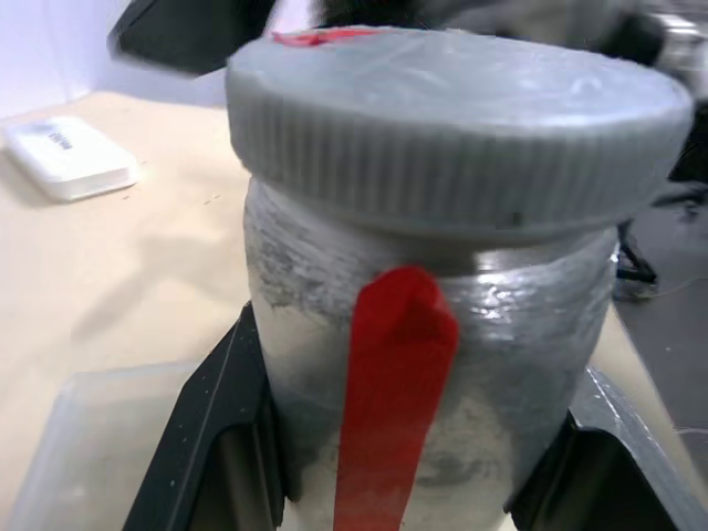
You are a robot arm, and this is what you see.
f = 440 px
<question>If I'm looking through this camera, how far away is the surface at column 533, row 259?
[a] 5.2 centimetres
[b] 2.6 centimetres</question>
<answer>[a]</answer>
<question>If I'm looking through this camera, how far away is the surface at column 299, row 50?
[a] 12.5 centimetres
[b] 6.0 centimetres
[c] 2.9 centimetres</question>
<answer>[b]</answer>
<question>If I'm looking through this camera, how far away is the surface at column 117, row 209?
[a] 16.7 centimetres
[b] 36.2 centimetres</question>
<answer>[b]</answer>
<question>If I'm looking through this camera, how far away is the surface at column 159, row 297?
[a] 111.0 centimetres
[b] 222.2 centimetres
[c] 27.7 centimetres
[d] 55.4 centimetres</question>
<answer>[c]</answer>
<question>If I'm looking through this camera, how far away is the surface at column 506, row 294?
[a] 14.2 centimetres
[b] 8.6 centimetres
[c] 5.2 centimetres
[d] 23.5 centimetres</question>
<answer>[c]</answer>
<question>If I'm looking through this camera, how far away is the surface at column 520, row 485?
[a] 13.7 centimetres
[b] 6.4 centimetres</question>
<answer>[b]</answer>
